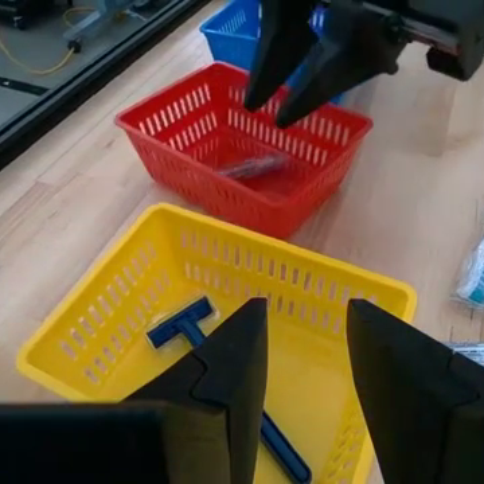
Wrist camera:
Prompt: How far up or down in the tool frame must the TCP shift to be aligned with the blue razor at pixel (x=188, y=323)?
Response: 0.069 m down

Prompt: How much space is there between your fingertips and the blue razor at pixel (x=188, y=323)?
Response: 0.149 m

